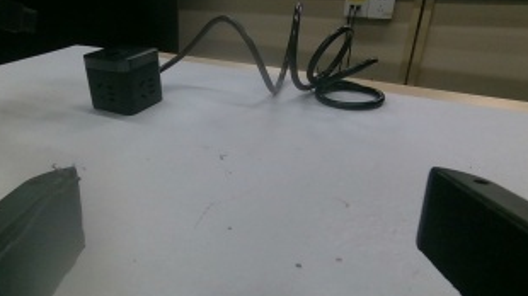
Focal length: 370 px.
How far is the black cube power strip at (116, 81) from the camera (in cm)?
38.1
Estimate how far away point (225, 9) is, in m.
1.648
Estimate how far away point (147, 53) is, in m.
0.370
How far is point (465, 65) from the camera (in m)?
1.284
